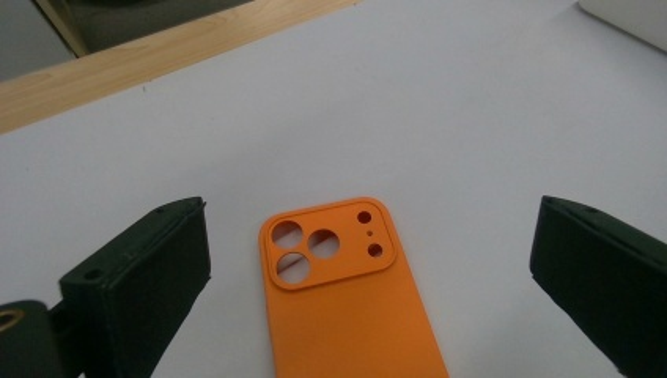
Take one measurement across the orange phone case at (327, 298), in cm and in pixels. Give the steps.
Actual span ≈ 7.4 cm
Endpoints: (267, 307), (414, 286)
Span in the image = √((414 - 267)² + (307 - 286)²) = 148 px
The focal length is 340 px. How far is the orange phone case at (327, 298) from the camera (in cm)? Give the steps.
Distance = focal length × actual span / span in the image = 340 × 7.4 / 148 = 17.0 cm
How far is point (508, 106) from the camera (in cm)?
25.8
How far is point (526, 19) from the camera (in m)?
0.32
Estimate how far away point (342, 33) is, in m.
0.31
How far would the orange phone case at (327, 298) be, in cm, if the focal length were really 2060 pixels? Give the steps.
Distance = focal length × actual span / span in the image = 2060 × 7.4 / 148 = 103.0 cm
